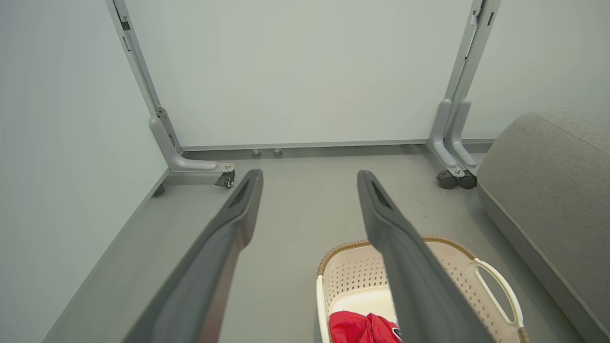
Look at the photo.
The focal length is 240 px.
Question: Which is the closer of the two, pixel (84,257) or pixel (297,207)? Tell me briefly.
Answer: Weighing pixel (84,257) against pixel (297,207) for camera distance, the nearer is pixel (84,257).

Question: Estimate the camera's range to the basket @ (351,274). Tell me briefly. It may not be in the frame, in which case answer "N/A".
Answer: The camera sees the basket @ (351,274) at a depth of 20.7 inches.

